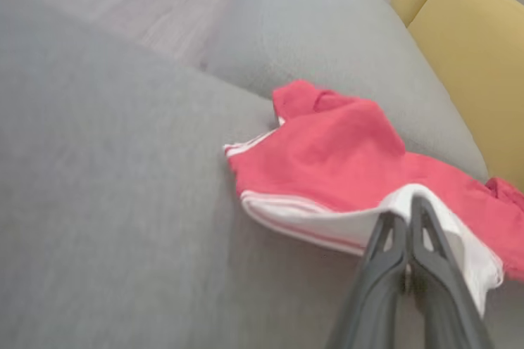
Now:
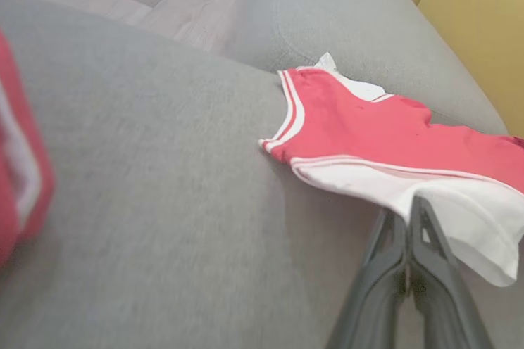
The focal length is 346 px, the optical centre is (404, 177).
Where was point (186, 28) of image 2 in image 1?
[164, 21]
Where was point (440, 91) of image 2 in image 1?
[424, 122]
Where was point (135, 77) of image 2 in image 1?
[86, 92]
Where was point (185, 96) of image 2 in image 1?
[144, 120]
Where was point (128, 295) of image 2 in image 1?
out of view
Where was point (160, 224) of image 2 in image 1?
[88, 295]
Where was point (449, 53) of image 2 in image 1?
[435, 82]
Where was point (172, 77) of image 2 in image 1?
[132, 95]
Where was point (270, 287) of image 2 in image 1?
out of view
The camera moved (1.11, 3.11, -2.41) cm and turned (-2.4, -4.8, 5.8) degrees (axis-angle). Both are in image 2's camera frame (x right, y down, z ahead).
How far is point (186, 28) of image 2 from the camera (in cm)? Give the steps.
In image 1: (164, 21)
Lens distortion: too large to triangulate
Depth ≈ 103.5 cm
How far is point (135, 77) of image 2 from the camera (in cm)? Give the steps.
In image 1: (86, 92)
Lens distortion: too large to triangulate
Depth ≈ 24.6 cm
